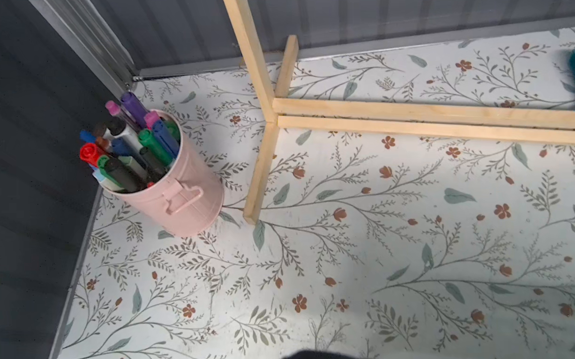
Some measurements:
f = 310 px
[request] The spot at 441,321 and the spot at 11,196: which one is nearer to the camera? Tell me briefly.
[reply] Should be the spot at 441,321.
[request] How far back from the lens is the spot at 32,32? Tell me briefly.
[reply] Maybe 0.414m.
[request] Which of the two, the spot at 180,354 or the spot at 169,248, is further from the camera? Tell me briefly.
[reply] The spot at 169,248 is further.
[request] Say how far the spot at 422,325 is from the spot at 353,176. Tell me briefly.
[reply] roughly 0.169m
[request] How far would I have to move to get from the spot at 169,248 to the spot at 32,32 in a straight line? Tell me briefly.
[reply] Around 0.312m, point to point.
[request] What's the distance from my viewpoint to the spot at 422,325? Tell me briefly.
[reply] Somewhere near 0.299m.
